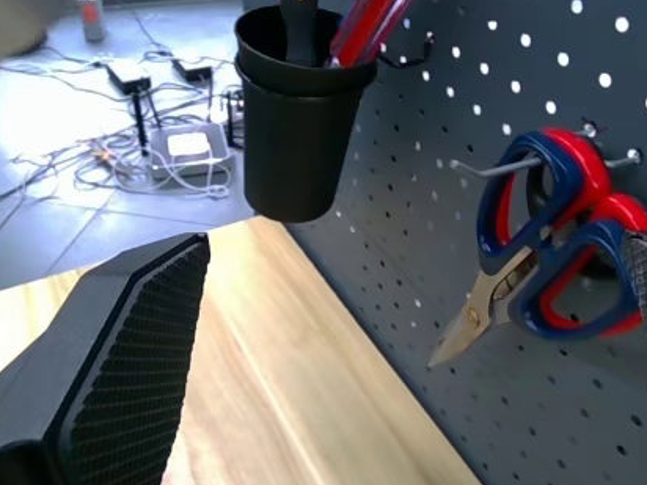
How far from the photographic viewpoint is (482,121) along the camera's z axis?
32.6 cm

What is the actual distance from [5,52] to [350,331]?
15.51 inches

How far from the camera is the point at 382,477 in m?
0.449

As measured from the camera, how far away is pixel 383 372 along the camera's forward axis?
20.70 inches

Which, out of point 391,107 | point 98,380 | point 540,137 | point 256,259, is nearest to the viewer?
point 98,380

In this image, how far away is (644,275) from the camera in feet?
0.316

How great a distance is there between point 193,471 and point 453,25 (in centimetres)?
34.2

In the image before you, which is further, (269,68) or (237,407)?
(237,407)

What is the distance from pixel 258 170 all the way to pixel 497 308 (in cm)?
17.1

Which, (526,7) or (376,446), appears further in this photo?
(376,446)

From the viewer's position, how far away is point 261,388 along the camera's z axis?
1.666 feet

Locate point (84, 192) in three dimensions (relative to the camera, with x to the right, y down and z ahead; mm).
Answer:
(-762, -164, 2013)

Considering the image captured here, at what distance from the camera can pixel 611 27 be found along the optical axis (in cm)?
23.6

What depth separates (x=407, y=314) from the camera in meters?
0.483

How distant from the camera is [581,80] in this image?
25.9cm

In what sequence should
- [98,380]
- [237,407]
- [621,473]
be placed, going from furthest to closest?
[237,407] → [621,473] → [98,380]

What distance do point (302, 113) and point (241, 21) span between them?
70 millimetres

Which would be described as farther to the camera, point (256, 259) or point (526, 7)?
point (256, 259)

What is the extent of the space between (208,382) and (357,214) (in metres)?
0.180

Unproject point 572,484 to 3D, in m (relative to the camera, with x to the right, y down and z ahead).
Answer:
(0.145, 0.140, 0.362)

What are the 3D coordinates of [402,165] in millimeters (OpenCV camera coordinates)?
(55, -53, 418)

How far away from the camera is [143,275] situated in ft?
0.269

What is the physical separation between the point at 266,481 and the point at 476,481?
0.490 feet
